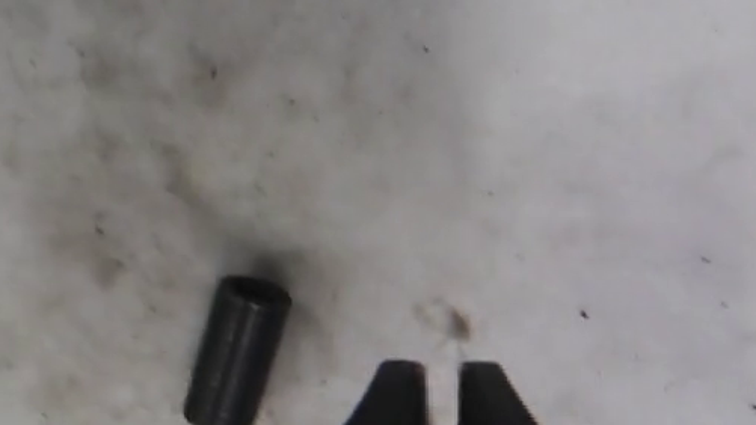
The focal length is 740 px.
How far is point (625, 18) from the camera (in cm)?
17.3
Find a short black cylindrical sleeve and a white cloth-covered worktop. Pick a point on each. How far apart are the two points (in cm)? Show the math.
Short black cylindrical sleeve: at (239, 353), depth: about 17.6 cm
White cloth-covered worktop: at (652, 98), depth: about 17.6 cm
Offset in the image plane: about 11.4 cm
Depth offset = 17.6 - 17.6 = 0.0 cm
Distance = sqrt(offset in the image plane^2 + depth offset^2) = sqrt(11.4^2 + 0.0^2) = 11.4 cm
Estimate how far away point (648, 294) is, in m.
0.18
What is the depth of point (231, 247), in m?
0.19
